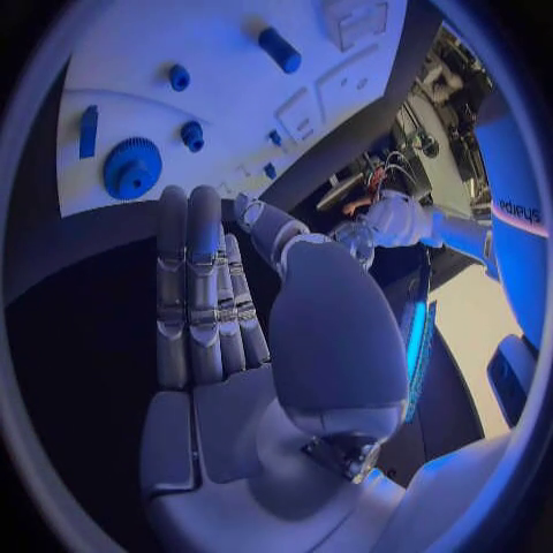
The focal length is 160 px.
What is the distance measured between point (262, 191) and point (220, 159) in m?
0.20

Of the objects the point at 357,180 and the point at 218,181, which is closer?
the point at 218,181

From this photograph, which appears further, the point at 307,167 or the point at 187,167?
the point at 307,167

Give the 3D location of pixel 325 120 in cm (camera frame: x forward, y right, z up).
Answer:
(22.2, 9.8, 22.9)

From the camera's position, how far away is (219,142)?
0.528 ft

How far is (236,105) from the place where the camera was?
12.4cm

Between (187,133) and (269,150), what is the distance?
16.0 cm

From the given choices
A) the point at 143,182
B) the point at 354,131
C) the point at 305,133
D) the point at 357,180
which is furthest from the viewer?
the point at 357,180

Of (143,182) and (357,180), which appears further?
(357,180)

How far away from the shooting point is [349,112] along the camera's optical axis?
0.734ft

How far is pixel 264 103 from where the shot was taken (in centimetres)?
14.0

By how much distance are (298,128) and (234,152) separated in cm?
11.0

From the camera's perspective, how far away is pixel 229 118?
0.14 m

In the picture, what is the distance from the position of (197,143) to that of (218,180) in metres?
0.11

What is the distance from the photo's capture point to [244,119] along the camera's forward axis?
5.86 inches

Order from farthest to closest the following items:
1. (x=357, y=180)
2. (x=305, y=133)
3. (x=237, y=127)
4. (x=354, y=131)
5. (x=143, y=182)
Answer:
(x=357, y=180), (x=354, y=131), (x=305, y=133), (x=237, y=127), (x=143, y=182)

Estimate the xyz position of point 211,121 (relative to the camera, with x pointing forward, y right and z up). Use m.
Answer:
(0.126, -0.064, 0.131)

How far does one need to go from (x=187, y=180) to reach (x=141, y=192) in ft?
0.25

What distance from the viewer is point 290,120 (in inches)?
7.20

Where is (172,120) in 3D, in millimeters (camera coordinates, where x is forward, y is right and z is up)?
(98, -92, 115)

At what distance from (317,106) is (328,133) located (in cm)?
12.1

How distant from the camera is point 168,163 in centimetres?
13.7

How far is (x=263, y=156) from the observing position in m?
0.24
